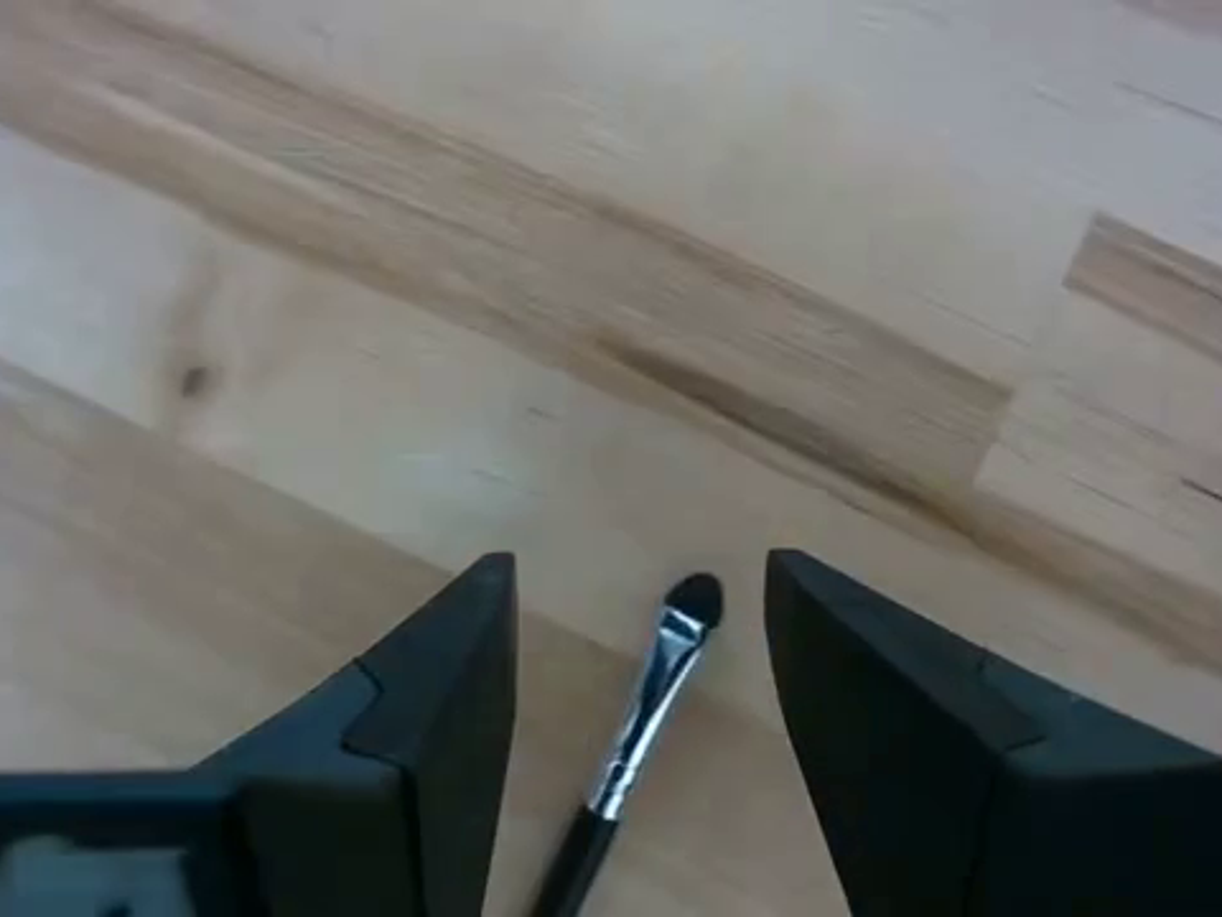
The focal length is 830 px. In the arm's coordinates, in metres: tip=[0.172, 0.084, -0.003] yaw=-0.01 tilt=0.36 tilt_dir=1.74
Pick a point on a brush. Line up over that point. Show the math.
Brush: at (693, 602)
Going straight down, the gripper lands at: (656, 578)
Offset right in the image ≈ 0.005 m
Offset up in the image ≈ -0.003 m
Image right, in the arm's axes = (cos(yaw), sin(yaw)) = (cos(-0.01), sin(-0.01)) = (1.000, -0.010)
Image up, in the arm's axes = (-sin(yaw), cos(yaw)) = (0.010, 1.000)
Move = offset right × image right + offset up × image up = 0.005 × (1.000, -0.010) + (-0.003) × (0.010, 1.000) = (0.005, -0.003) m
Target = tip + move = (0.172, 0.084) + (0.005, -0.003) = (0.177, 0.081) m
Length of the move = √(0.005² + (-0.003)²) = 0.006 m
Lined up before moving (within 0.02 m)? 0.006 < 0.02, so yes
